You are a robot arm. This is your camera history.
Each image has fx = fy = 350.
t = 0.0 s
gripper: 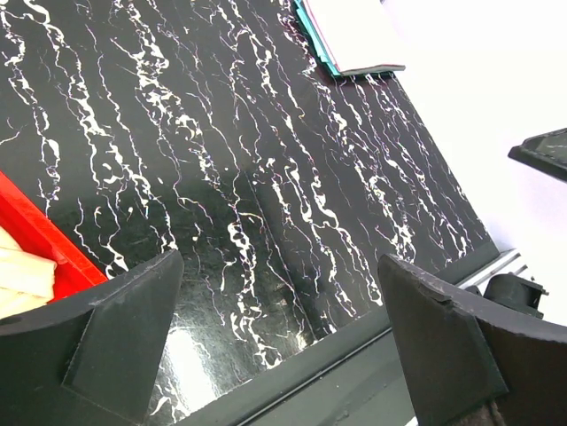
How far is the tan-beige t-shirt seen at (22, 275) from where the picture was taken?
34.1 centimetres
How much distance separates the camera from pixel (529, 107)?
71.1 centimetres
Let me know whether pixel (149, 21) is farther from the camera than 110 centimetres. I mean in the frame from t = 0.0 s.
nope
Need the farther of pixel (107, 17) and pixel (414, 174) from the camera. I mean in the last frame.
pixel (414, 174)
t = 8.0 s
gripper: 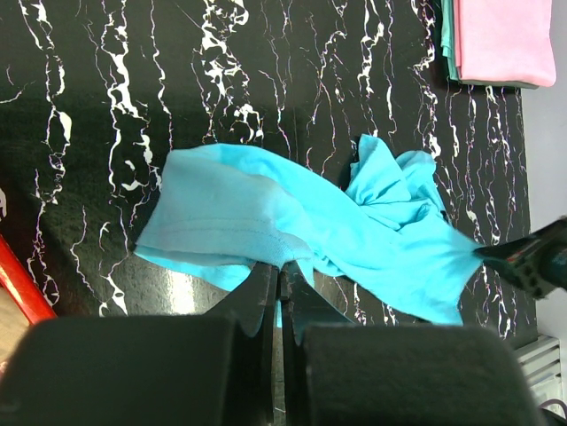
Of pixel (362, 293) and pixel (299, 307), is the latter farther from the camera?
nope
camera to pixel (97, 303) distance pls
32.3 centimetres
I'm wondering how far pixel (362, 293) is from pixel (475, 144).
34.0 centimetres
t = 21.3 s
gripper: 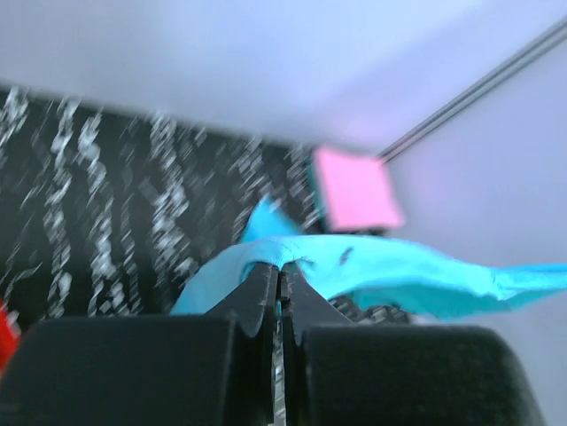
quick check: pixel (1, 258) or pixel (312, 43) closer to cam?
pixel (1, 258)
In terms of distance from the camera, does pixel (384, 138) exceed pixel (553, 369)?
yep
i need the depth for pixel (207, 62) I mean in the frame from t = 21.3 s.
60.9 centimetres
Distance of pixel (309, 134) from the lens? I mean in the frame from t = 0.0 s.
64.4 centimetres
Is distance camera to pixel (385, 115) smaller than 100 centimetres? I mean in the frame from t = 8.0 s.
yep
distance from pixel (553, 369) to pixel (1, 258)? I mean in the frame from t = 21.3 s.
99.1 centimetres
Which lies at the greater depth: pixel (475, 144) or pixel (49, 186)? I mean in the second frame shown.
pixel (475, 144)
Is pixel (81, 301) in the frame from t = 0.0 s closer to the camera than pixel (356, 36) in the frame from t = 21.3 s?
yep
